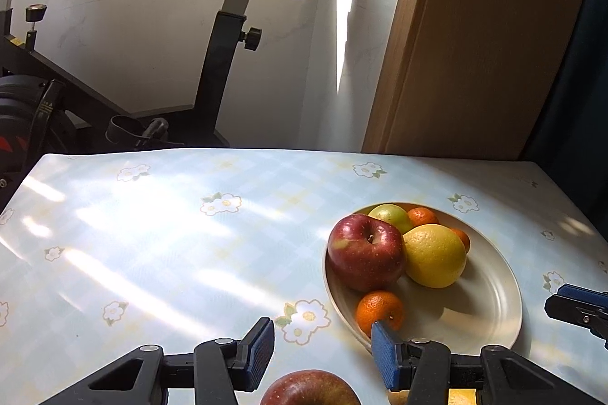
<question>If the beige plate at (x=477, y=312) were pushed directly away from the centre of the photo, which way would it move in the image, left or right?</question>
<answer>right</answer>
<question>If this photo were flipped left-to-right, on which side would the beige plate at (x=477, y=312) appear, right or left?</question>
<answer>left</answer>
